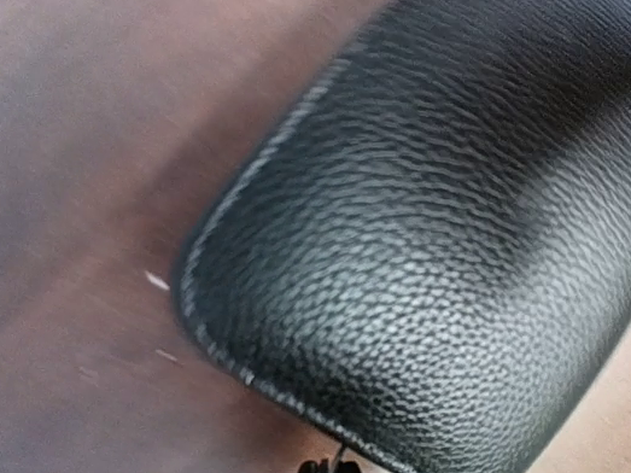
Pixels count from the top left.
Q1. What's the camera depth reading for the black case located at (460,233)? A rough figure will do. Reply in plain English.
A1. 9 centimetres, roughly.

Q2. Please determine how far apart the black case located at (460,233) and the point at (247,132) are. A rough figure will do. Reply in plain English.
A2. Looks like 6 centimetres.

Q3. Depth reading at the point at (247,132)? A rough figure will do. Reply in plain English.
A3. 11 centimetres.

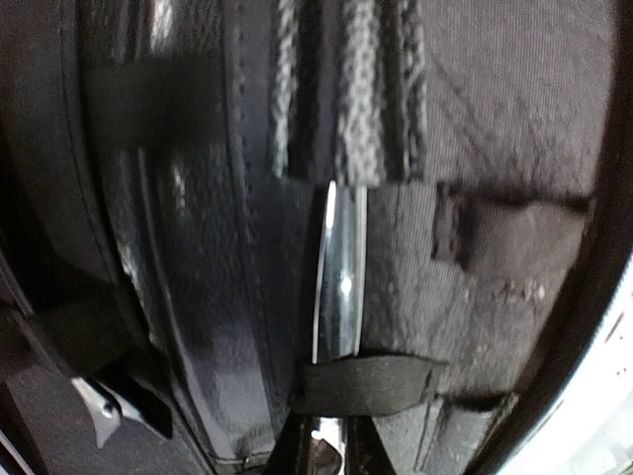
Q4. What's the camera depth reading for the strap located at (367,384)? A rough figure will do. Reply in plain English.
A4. 9 centimetres, roughly.

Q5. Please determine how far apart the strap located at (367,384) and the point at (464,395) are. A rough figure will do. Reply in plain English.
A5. Looks like 5 centimetres.

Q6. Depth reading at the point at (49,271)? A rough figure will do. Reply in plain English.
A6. 7 centimetres.

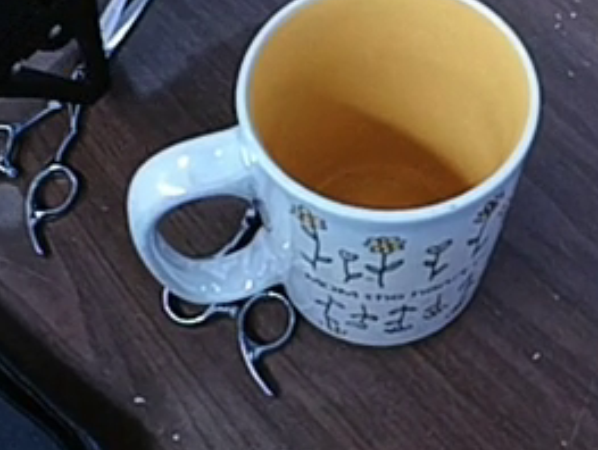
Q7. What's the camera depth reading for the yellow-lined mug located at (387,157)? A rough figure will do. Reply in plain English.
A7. 32 centimetres, roughly.

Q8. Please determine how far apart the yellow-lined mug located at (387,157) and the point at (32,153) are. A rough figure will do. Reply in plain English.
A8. Looks like 17 centimetres.

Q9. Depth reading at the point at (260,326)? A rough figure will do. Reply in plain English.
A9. 31 centimetres.

